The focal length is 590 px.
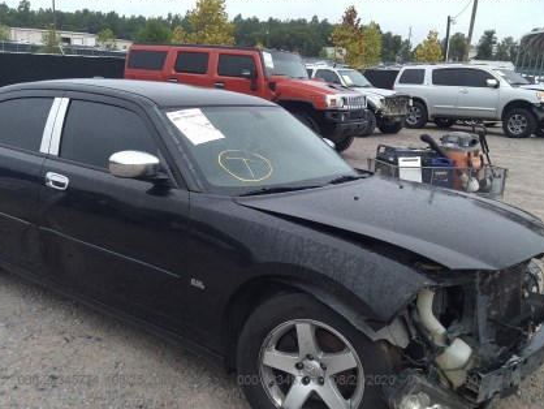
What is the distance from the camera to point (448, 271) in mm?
2615

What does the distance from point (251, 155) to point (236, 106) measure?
55cm

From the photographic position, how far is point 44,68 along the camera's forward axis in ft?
56.7

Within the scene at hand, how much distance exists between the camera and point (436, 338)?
257 cm

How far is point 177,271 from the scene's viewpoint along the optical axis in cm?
305

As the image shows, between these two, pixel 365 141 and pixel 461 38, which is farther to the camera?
pixel 461 38

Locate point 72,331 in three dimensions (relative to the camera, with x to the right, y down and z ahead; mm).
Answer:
(-1294, 822, 3747)

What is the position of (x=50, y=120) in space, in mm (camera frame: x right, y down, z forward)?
(-1455, -551, 3820)

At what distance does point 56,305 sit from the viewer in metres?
4.11

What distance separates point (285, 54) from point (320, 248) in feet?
34.6

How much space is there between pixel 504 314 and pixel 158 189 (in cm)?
185

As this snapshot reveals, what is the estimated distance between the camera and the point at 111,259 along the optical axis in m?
3.32

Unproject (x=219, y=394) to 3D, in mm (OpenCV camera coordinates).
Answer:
(-285, 1021, 3167)

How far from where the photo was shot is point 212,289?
292 cm

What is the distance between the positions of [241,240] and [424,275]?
846mm

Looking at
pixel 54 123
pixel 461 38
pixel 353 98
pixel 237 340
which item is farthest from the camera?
pixel 461 38

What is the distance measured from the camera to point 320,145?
13.5 feet

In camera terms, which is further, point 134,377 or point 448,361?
point 134,377

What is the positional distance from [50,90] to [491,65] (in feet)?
54.8

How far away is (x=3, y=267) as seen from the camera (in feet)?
13.4

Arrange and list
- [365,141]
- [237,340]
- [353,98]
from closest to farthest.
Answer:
[237,340], [353,98], [365,141]

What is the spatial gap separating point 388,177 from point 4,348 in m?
2.66

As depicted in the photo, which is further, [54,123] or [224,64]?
[224,64]
